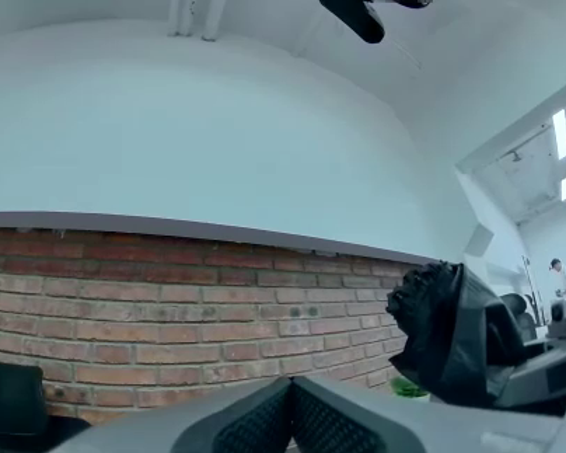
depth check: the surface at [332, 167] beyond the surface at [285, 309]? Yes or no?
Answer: yes
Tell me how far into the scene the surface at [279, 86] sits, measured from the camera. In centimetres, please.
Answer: 107.4 centimeters
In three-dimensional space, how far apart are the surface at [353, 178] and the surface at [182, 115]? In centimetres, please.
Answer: 71.8 centimeters
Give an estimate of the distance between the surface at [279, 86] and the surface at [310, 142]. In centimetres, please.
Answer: 45.0 centimeters
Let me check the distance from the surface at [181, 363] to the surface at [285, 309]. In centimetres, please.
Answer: 35.5 centimeters
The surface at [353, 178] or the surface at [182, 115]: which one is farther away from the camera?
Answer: the surface at [353, 178]
